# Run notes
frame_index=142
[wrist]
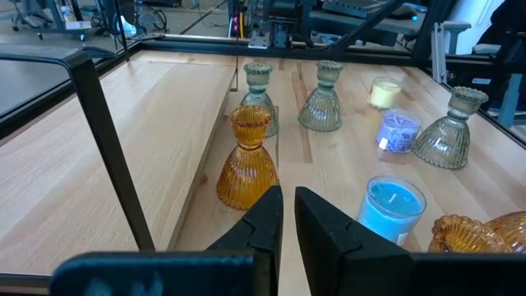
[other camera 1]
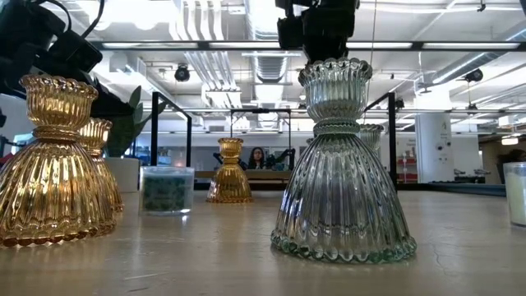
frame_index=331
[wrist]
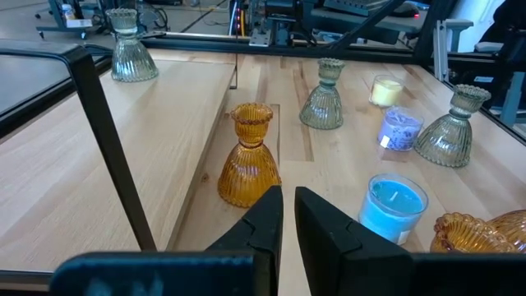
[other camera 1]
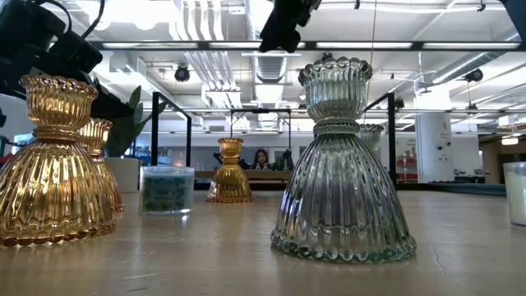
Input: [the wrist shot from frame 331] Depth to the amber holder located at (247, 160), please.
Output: It's about 10.0 in away.
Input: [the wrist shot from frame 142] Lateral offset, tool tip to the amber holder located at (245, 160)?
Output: 1.1 in left, roughly.
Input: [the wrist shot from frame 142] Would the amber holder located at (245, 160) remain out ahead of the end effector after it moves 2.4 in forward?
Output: yes
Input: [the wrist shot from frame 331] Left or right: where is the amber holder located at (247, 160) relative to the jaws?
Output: Left.
